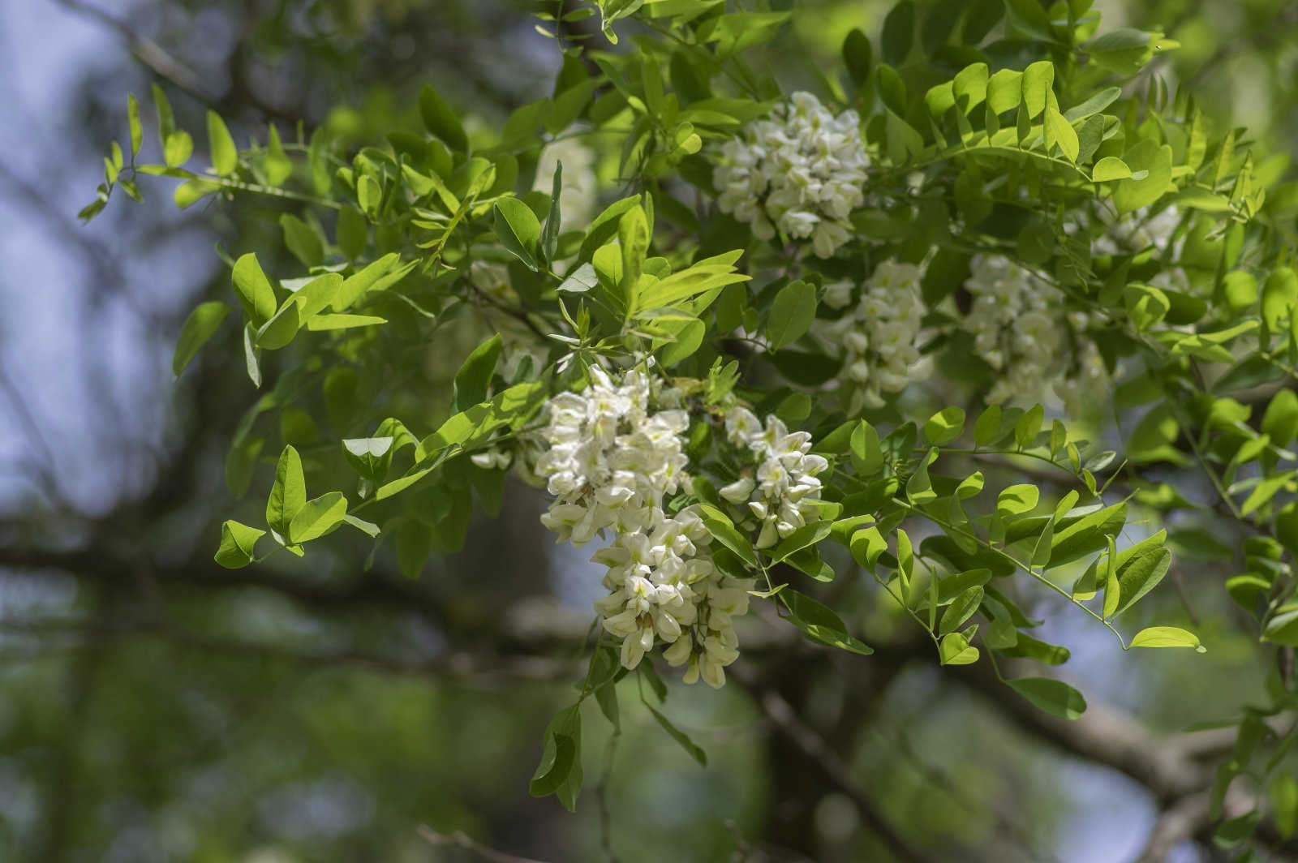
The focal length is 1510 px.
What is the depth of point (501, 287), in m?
0.710
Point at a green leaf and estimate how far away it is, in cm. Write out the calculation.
Location: (633, 253)
Edges: (629, 315), (646, 196)
Apparent span = sqrt((646 - 629)^2 + (315 - 196)^2) = 120 px
Physical span: about 4.3 cm
Distance = focal length * physical span / apparent span = 1510 * 4.3 / 120 = 54.1 cm
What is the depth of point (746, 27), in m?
0.676
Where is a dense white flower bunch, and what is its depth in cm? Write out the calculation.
Location: (646, 540)
Edges: (590, 371), (713, 685)
Apparent span = sqrt((713 - 590)^2 + (685 - 371)^2) = 337 px
Physical span: about 12.6 cm
Distance = focal length * physical span / apparent span = 1510 * 12.6 / 337 = 56.5 cm
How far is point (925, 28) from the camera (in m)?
0.739
